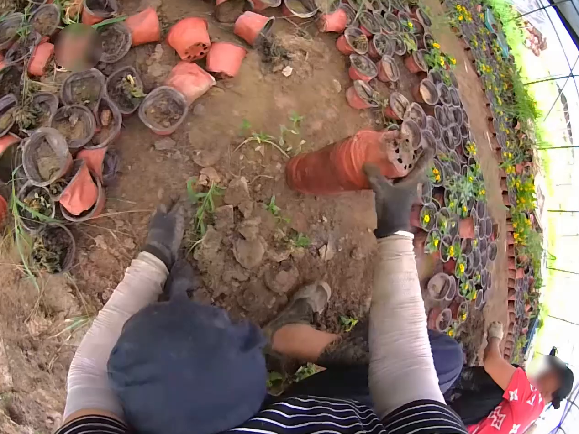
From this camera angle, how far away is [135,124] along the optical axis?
1.687 feet

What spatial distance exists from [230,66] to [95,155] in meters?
0.343

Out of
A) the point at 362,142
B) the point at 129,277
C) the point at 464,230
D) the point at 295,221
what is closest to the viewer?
the point at 129,277

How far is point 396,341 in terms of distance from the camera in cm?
34.6

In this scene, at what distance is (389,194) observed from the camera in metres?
0.403

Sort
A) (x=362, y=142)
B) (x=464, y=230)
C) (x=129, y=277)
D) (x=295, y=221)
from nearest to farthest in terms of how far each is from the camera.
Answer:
(x=129, y=277)
(x=362, y=142)
(x=295, y=221)
(x=464, y=230)

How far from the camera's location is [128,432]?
0.482 ft

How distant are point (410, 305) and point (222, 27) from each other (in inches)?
29.99

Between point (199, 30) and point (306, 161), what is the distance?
0.377 meters

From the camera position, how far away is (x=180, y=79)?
0.513 m

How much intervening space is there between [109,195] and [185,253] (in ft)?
0.690

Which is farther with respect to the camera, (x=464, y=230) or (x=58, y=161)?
(x=464, y=230)

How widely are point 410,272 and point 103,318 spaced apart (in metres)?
0.442

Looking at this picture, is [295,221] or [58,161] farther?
[295,221]

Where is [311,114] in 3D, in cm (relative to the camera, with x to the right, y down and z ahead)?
(6.2, -27.9, 72.9)

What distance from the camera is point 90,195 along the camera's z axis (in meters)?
0.391

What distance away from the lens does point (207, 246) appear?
548 mm

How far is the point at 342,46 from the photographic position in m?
0.758

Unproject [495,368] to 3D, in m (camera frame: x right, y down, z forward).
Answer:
(0.885, 0.621, 0.823)

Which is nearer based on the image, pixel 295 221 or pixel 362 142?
pixel 362 142

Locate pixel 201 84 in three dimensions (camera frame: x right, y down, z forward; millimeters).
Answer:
(-186, -289, 540)

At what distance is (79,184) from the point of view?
1.198 ft

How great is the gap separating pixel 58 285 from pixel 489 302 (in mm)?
2010
